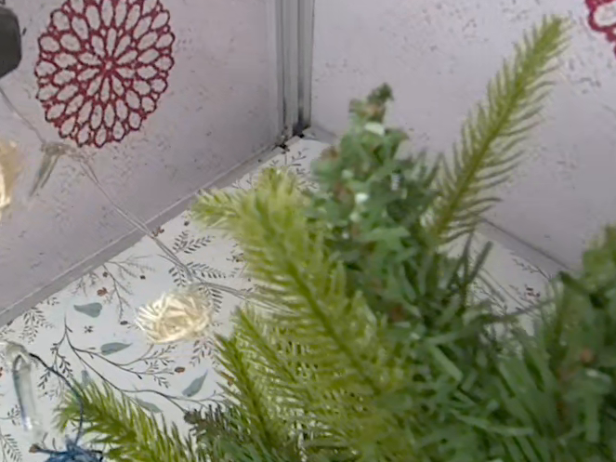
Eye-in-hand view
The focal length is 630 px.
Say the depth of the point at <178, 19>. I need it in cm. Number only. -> 70.1
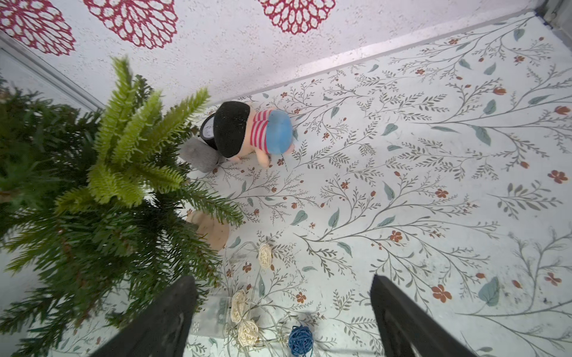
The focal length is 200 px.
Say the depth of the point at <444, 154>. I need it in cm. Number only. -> 31.9
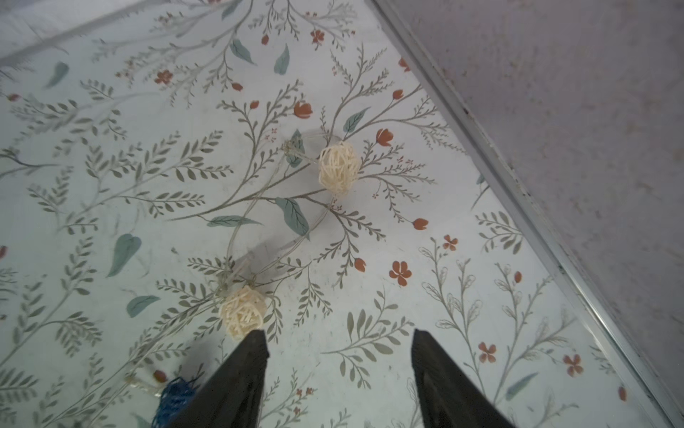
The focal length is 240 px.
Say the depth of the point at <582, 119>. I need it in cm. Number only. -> 18.2
